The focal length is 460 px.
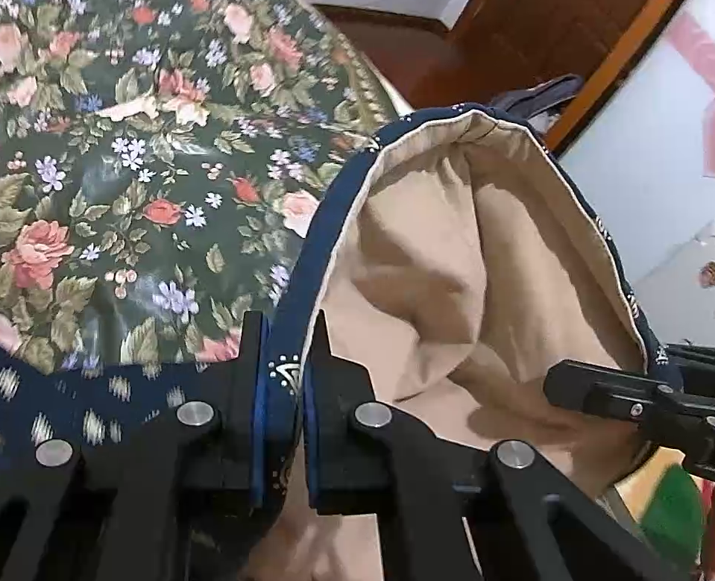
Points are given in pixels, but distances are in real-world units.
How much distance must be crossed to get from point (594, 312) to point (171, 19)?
17.62 inches

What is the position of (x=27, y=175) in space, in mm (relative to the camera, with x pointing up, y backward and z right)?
(73, -251, -229)

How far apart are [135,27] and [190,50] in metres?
0.065

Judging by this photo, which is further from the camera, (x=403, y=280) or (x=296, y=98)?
(x=296, y=98)

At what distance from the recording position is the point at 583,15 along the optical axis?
1.475 meters

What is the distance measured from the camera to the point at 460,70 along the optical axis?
1920mm

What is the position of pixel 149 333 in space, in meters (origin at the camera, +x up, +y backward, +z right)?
(-0.027, -0.236, -0.114)

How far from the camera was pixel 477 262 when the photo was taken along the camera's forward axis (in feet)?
0.560

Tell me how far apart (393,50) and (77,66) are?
1.671 meters

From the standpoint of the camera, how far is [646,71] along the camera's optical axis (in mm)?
937

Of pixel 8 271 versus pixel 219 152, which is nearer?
pixel 8 271

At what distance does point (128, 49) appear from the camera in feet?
1.152

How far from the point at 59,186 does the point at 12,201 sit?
0.039 metres

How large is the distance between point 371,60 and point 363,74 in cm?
121.6

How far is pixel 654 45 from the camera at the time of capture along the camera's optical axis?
0.890 metres

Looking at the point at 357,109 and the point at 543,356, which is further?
the point at 357,109

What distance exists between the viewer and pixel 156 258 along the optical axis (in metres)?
0.254

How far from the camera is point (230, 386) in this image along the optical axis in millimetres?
90

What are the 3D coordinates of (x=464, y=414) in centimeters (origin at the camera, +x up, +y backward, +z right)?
(-5.1, -17.9, 4.4)

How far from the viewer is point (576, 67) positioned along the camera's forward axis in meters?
1.589

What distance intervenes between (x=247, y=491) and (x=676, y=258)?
98.7cm

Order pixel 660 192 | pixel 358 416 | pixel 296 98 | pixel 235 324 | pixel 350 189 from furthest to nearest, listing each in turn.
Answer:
pixel 660 192 > pixel 296 98 > pixel 235 324 > pixel 350 189 > pixel 358 416

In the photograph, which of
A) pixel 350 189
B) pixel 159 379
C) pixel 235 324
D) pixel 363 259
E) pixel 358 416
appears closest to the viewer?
pixel 358 416
